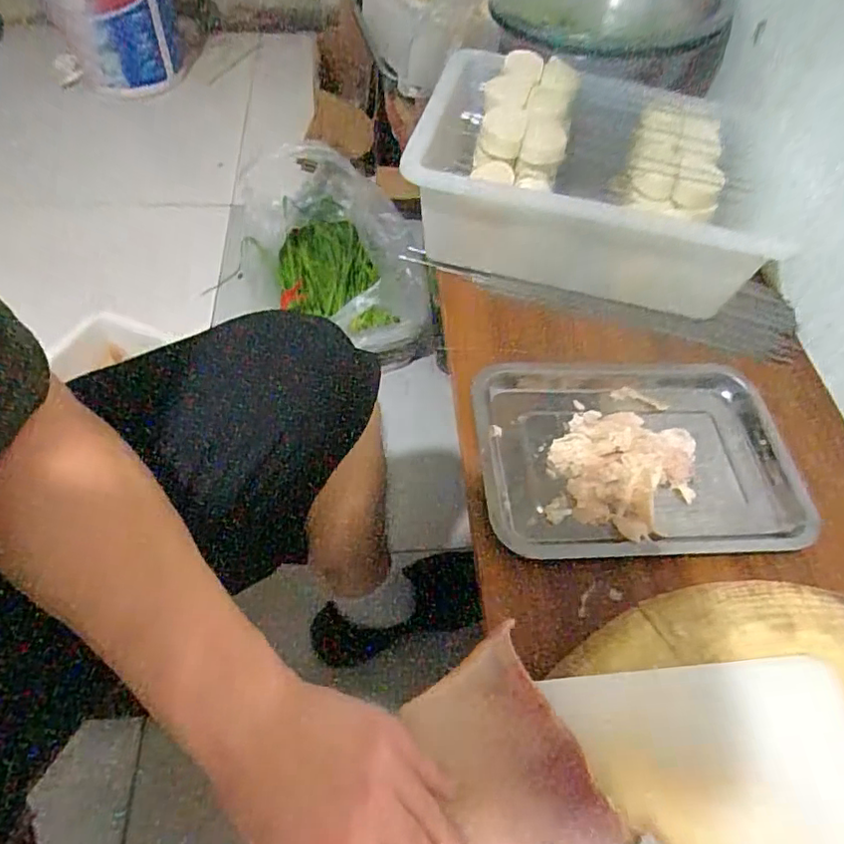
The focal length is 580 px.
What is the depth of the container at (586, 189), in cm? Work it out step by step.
Opposite edges: (399, 164), (791, 249)
Actual span ≈ 48.7 cm
Span in pixels = √((791 − 399)² + (249 − 164)²) = 401 px
Depth = focal length × actual span / span in pixels = 580 × 48.7 / 401 = 70.4 cm
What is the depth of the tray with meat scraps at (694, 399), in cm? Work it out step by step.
Opposite edges: (483, 482), (806, 484)
Actual span ≈ 32.1 cm
Span in pixels = √((806 − 483)² + (484 − 482)²) = 323 px
Depth = focal length × actual span / span in pixels = 580 × 32.1 / 323 = 57.6 cm
